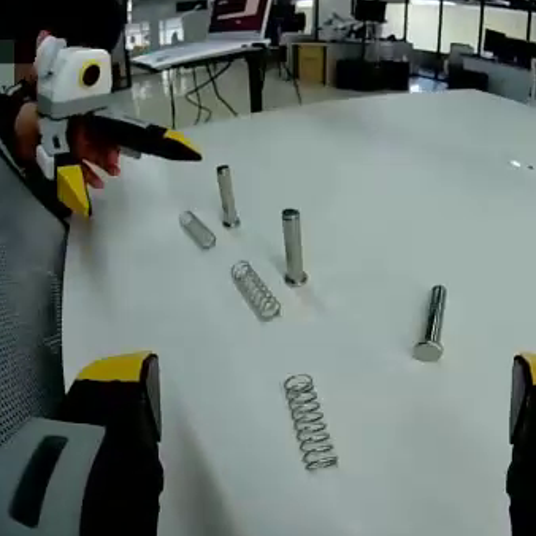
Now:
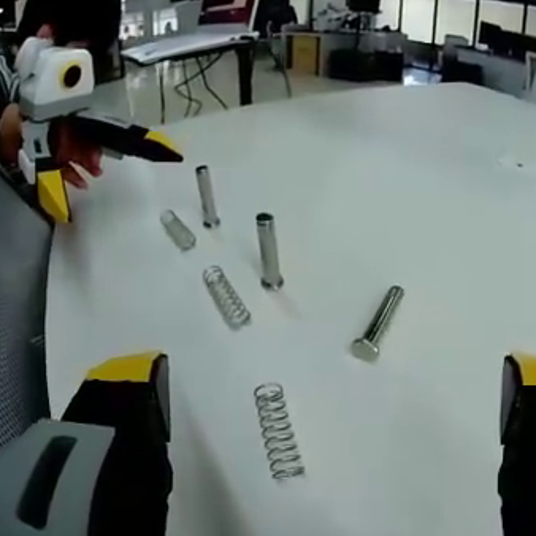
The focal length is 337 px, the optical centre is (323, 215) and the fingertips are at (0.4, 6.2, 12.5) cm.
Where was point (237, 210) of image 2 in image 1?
[254, 211]
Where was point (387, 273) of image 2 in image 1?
[411, 273]
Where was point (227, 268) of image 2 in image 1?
[254, 264]
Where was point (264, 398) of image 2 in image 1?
[294, 390]
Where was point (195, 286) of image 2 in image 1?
[220, 281]
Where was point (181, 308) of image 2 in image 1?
[201, 305]
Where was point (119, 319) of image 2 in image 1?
[139, 317]
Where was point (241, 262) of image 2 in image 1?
[264, 260]
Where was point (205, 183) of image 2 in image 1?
[225, 182]
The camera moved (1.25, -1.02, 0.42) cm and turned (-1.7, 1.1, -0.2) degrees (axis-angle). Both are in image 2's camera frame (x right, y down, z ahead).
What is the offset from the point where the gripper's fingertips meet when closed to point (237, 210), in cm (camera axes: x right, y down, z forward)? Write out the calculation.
Same point in image 1: (254, 211)
Lens distortion: too large to triangulate
Depth by eye ~ 33.3 cm
Right of the camera ~ -8.7 cm
Down from the camera ~ -0.6 cm
From the fingertips = (right, down, depth) - fingertips = (-8.7, -0.6, 33.3) - (0.4, 6.2, 12.5) = (-9.1, -6.8, 20.8) cm
Between the fingers? no
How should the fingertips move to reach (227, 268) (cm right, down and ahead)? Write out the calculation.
Same point in image 1: (254, 264)
Lens distortion: too large to triangulate
Depth by eye ~ 25.6 cm
Right of the camera ~ -7.6 cm
Down from the camera ~ 4.2 cm
From the fingertips = (right, down, depth) - fingertips = (-7.6, 4.2, 25.6) - (0.4, 6.2, 12.5) = (-8.0, -2.0, 13.1) cm
Between the fingers? no
